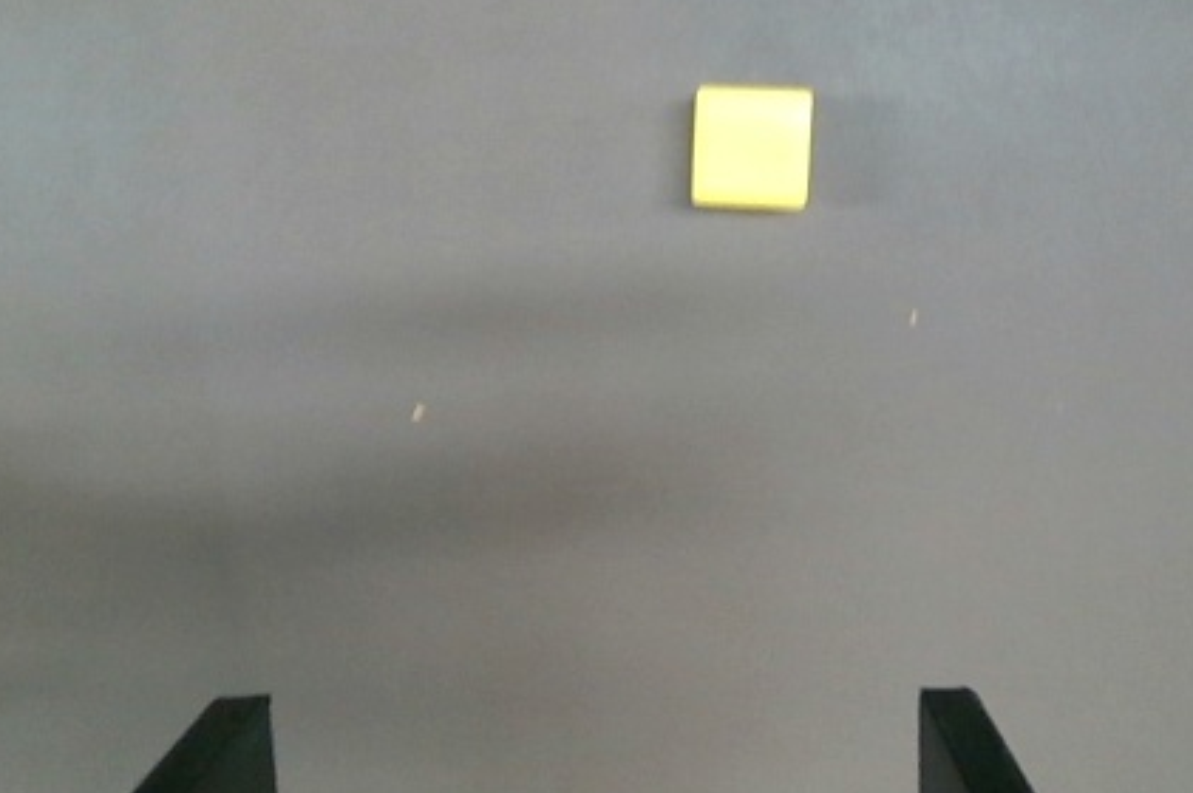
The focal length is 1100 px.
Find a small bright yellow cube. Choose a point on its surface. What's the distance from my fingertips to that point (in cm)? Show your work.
Where the fingertips would meet: pixel (598, 712), depth ≈ 16.4 cm
Small bright yellow cube: pixel (755, 131), depth ≈ 48.9 cm
Ahead = object depth − fingertip depth = 48.9 − 16.4 = 32.5 cm
Right of the fingertips ≈ 4.9 cm
Down from the fingertips ≈ -14.1 cm
Distance = √(ahead² + right² + down²) = √(32.5² + 4.9² + (-14.1)²) = 35.8 cm
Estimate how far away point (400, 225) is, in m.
0.535
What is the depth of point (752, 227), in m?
0.523
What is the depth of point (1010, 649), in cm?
54.2
